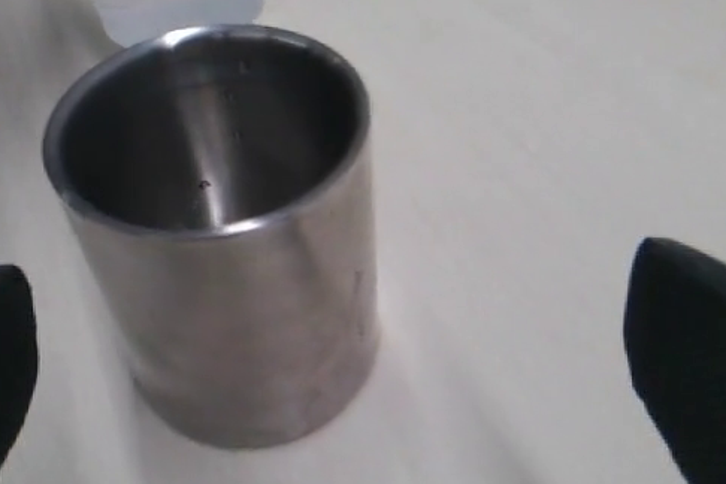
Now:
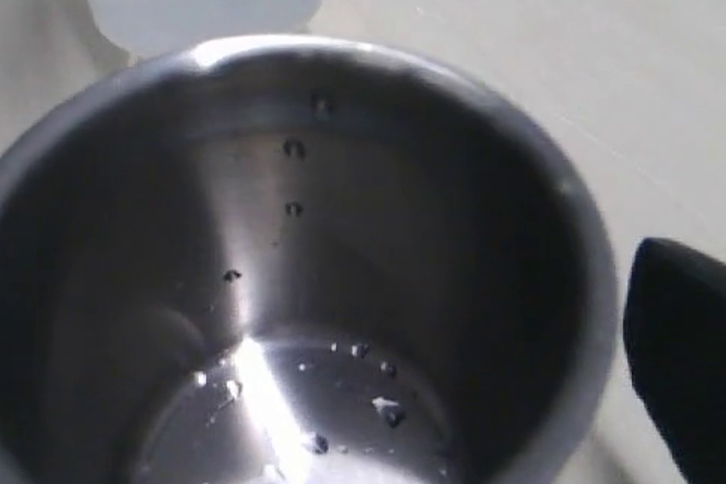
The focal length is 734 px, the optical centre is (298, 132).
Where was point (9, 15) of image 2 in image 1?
[34, 35]
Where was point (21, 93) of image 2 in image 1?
[47, 89]
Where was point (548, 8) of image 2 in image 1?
[441, 12]
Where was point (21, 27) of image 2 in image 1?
[43, 43]
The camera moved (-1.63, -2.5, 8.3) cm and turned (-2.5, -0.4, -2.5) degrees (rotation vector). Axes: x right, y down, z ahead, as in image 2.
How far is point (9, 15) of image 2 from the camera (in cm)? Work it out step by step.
In image 1: (34, 35)
Lens distortion: small
Without the rotation = (34, 35) rotated by (2.5, 0.4, 2.5) degrees = (43, -9)
Shift in x = 43 − 9 = 34 px
Pixels from centre = 43 − 298 = -255 px
Depth = (focal length × move right − pixels from centre × move ahead) / shift = (734 × (-1.63) − (-255) × 8.3) / 34 = (-1196.42 − (-2116.5)) / 34 = 920.08 / 34 = 27.1 cm
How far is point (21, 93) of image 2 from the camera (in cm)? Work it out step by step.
In image 1: (47, 89)
Lens distortion: small
Without the rotation = (47, 89) rotated by (2.5, 0.4, 2.5) degrees = (55, 46)
Shift in y = 46 − 93 = -47 px
Pixels from centre = 46 − 132 = -86 px
Depth = (focal length × move down − pixels from centre × move ahead) / shift = (734 × (-2.5) − (-86) × 8.3) / (-47) = (-1835 − (-713.8)) / (-47) = -1121.2 / (-47) = 23.9 cm
